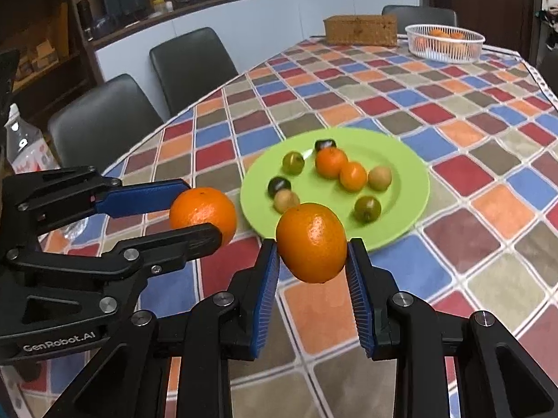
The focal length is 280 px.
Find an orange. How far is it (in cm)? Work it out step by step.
Pixel: (309, 234)
Opposite edges: (297, 206), (327, 281)
Size in pixels = sqrt((327 - 297)**2 + (281 - 206)**2) = 81 px
Actual size ~ 3.4 cm
Distance from the camera = focal length * actual size / size in pixels = 280 * 3.4 / 81 = 11.8 cm
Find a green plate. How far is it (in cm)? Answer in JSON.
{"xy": [404, 199], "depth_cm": 28.8}
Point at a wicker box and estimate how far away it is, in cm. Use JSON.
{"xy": [364, 29], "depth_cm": 85.8}
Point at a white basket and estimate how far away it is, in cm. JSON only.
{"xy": [465, 50], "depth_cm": 67.0}
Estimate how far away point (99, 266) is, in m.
0.08
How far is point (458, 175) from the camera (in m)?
0.33
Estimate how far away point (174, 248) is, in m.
0.11
